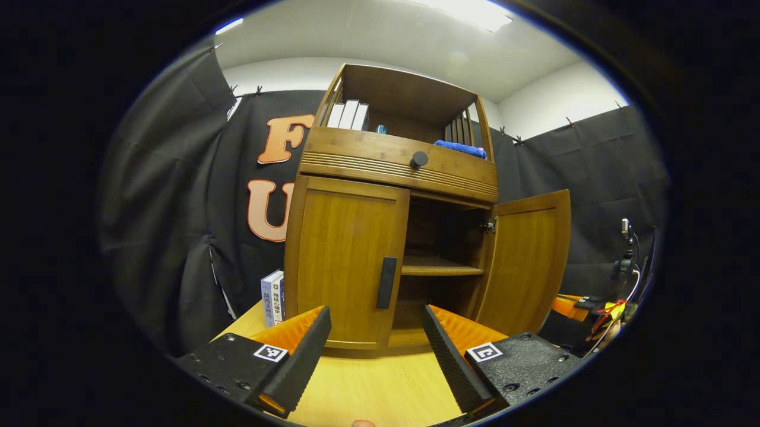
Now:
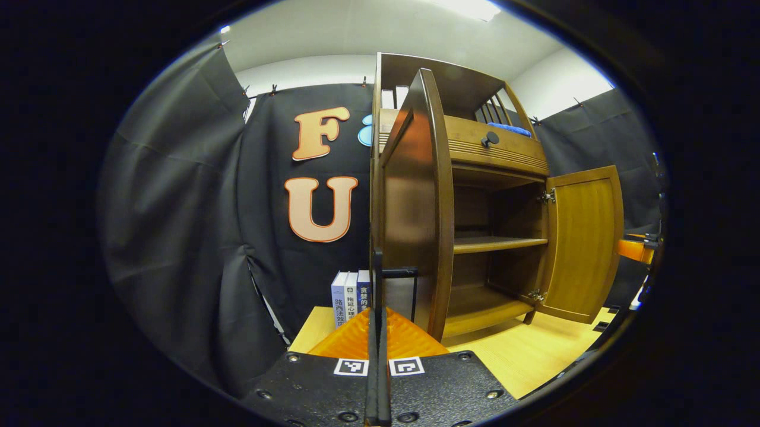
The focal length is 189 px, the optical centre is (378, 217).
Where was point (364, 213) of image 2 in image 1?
hidden
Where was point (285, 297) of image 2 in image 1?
[241, 287]
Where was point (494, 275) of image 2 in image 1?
[435, 295]
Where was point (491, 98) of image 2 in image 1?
[461, 114]
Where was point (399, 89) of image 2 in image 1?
[350, 103]
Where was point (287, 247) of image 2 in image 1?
[244, 241]
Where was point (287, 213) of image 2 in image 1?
[247, 211]
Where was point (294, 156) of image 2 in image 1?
[259, 159]
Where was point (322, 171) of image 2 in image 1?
[281, 176]
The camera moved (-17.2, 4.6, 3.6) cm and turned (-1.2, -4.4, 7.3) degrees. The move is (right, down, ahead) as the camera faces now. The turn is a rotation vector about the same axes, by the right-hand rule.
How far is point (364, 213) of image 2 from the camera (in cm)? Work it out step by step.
Match in image 1: hidden, so can't triangulate
Depth ≈ 80.0 cm
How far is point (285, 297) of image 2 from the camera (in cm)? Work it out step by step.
Match in image 1: (241, 287)
Lens distortion: too large to triangulate
Depth ≈ 80.4 cm
